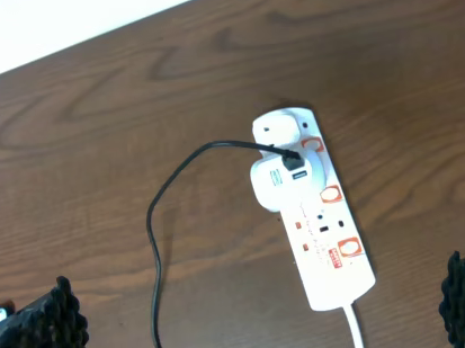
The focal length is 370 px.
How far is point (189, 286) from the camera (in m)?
0.390
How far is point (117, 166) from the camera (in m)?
0.447
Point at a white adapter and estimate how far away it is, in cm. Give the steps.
Location: (296, 186)
Opposite edges: (294, 253), (357, 229)
Apparent size = √((357 - 294)² + (253 - 229)²) = 67 px
Physical size ≈ 6.5 cm
Distance = focal length × physical size / apparent size = 370 × 6.5 / 67 = 35.9 cm
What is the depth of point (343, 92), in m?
0.413
